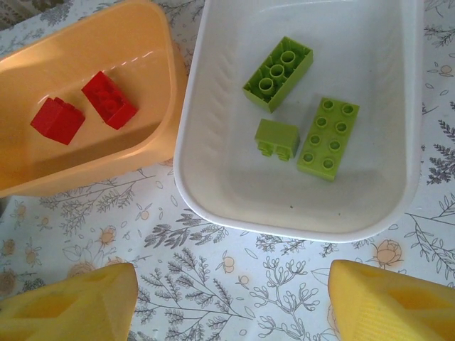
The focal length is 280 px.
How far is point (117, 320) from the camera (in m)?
0.079
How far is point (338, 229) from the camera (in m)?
0.226
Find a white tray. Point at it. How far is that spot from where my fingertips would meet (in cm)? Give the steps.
Where the fingertips would meet: at (233, 275), depth ≈ 9.3 cm
White tray: at (365, 42), depth ≈ 25.4 cm
Ahead = object depth - fingertip depth = 25.4 - 9.3 = 16.1 cm
Right of the fingertips ≈ 12.5 cm
Down from the fingertips ≈ -15.4 cm
Straight-line distance = sqrt(ahead^2 + right^2 + down^2) = sqrt(16.1^2 + 12.5^2 + (-15.4)^2) = 25.5 cm
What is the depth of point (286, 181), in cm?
24.7
